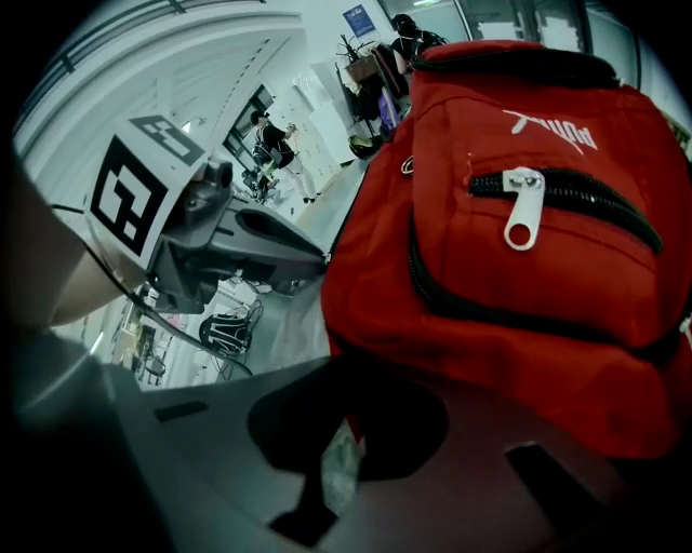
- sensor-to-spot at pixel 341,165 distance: 2.58 m
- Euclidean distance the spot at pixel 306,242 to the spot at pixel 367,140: 2.84 m
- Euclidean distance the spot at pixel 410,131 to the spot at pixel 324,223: 1.71 m
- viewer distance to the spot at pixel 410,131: 0.14 m
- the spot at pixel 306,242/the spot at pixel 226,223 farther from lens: the spot at pixel 306,242
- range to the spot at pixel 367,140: 2.09 m
